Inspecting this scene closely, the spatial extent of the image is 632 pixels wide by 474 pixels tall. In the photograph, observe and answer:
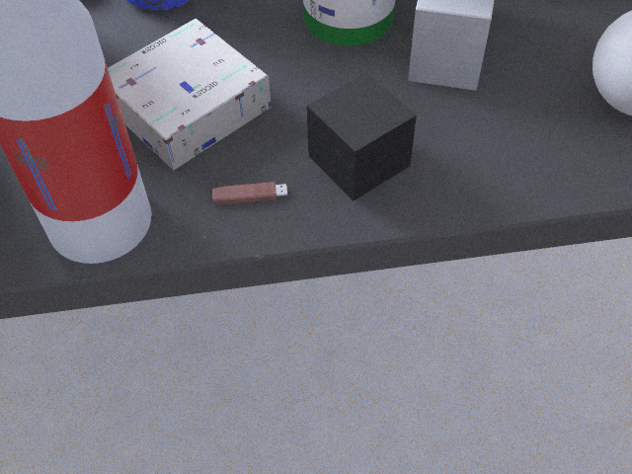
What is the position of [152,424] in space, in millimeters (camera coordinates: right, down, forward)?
(-255, 292, 1223)

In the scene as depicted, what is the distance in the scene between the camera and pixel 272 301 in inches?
53.02

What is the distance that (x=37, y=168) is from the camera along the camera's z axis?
0.373 m

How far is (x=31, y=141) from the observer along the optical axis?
0.357 meters

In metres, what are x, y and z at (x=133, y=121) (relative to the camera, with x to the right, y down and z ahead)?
(-0.112, -0.071, 0.482)

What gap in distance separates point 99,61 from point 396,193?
0.190 meters

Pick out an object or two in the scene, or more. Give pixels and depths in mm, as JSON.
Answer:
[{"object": "plug", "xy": [248, 193], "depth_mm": 460}, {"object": "box", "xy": [188, 92], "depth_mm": 476}]

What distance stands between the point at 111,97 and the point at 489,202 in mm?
222

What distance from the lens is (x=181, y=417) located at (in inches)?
48.40

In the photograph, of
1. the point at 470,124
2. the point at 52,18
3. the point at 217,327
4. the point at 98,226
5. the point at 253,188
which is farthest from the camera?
the point at 217,327

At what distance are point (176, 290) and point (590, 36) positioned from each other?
0.331 meters

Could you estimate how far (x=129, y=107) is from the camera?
47.1cm

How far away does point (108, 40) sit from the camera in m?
0.547

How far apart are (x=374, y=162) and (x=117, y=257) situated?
0.155 m

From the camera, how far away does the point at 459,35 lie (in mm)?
479

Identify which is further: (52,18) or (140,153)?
(140,153)

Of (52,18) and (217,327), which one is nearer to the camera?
(52,18)

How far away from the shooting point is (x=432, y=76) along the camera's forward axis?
51.1 centimetres
